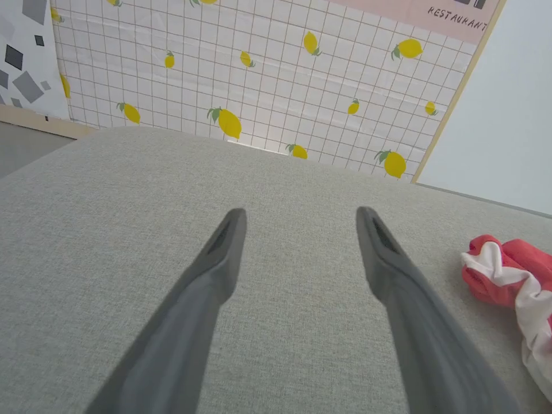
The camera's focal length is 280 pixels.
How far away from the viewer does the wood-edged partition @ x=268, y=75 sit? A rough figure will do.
roughly 84 centimeters
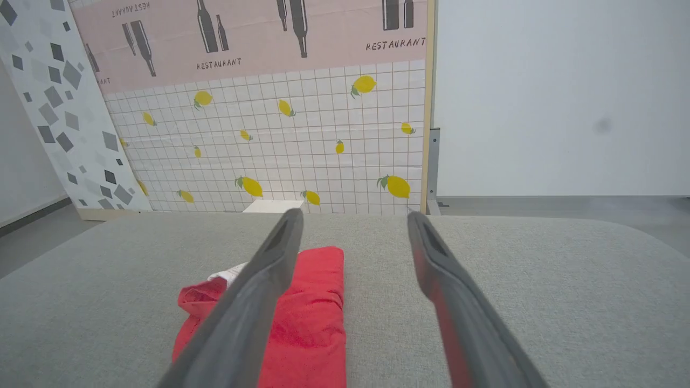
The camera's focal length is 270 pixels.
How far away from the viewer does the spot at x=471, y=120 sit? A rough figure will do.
roughly 95 centimeters
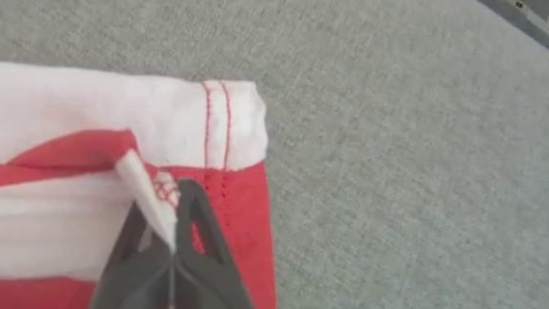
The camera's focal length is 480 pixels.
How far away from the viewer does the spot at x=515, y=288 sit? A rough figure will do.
roughly 16 centimeters
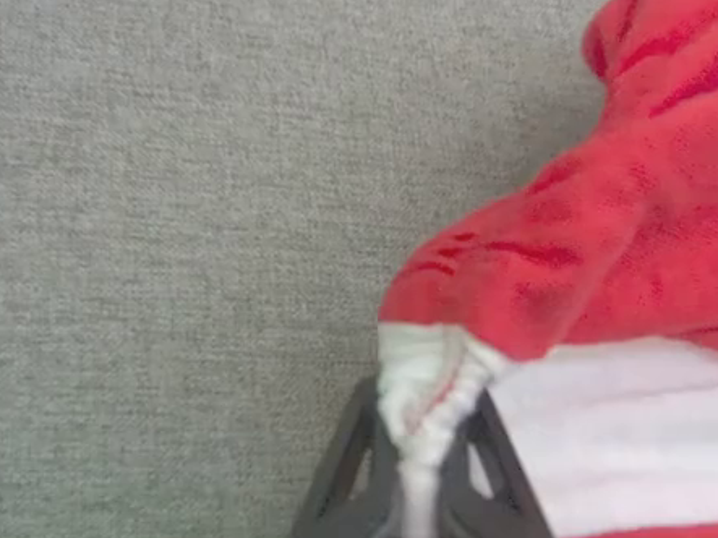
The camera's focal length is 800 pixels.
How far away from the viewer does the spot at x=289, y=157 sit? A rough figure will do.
roughly 16 centimeters
